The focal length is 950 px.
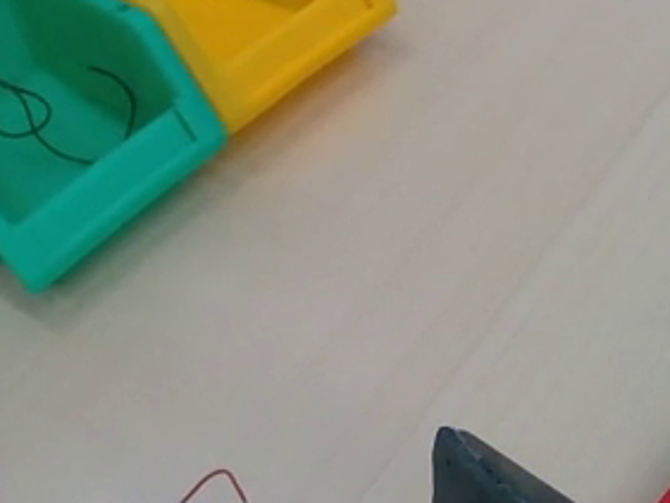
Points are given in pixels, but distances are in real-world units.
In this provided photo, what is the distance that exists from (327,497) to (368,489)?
0.01 metres

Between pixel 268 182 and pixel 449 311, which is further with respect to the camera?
pixel 268 182

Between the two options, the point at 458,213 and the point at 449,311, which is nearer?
the point at 449,311

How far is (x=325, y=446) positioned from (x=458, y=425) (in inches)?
2.04

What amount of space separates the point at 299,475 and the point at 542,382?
10.2cm

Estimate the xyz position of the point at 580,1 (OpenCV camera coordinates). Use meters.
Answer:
(0.129, -0.132, 0.528)

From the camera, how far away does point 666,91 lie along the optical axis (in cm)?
47.5

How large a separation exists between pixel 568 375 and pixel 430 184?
11.9 centimetres

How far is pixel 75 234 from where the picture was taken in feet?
1.33

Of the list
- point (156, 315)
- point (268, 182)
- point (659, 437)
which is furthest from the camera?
point (268, 182)

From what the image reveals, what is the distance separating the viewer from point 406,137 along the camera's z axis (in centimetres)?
47.3

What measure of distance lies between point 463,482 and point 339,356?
0.26m

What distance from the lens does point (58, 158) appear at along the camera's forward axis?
48.8 centimetres

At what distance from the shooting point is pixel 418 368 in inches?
15.08

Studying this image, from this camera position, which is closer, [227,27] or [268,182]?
[268,182]

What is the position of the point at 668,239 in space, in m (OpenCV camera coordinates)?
(0.140, -0.004, 0.414)

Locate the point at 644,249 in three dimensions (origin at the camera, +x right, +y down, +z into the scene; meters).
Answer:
(0.130, 0.000, 0.413)

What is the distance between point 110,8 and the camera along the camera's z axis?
43.5 cm

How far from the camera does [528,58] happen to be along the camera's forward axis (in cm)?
50.2

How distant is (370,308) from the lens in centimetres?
40.6

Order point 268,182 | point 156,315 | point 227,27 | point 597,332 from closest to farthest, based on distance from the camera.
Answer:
point 597,332
point 156,315
point 268,182
point 227,27

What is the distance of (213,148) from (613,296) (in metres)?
0.19

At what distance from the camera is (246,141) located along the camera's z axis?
1.586 feet
